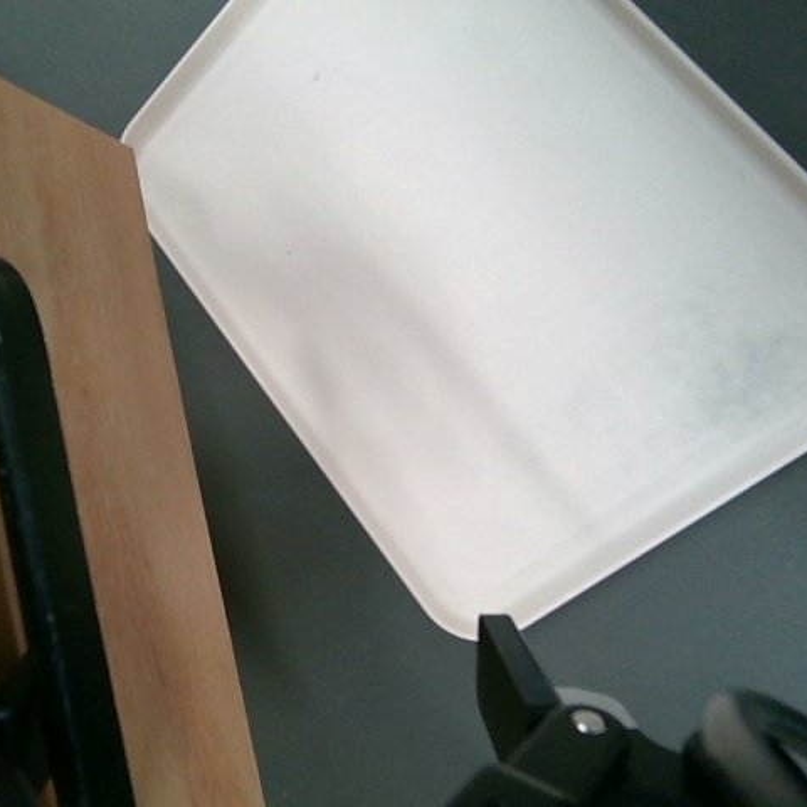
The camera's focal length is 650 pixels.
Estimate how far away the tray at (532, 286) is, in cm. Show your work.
Physical size ≈ 27.3 cm
Edges: (276, 403), (715, 85)
Apparent size = √((715 − 276)² + (403 − 85)²) = 542 px
Distance from the camera = focal length × physical size ÷ apparent size = 650 × 27.3 ÷ 542 = 32.7 cm
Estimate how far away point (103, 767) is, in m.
0.114
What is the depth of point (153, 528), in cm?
19.5
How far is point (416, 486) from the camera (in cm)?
36.6
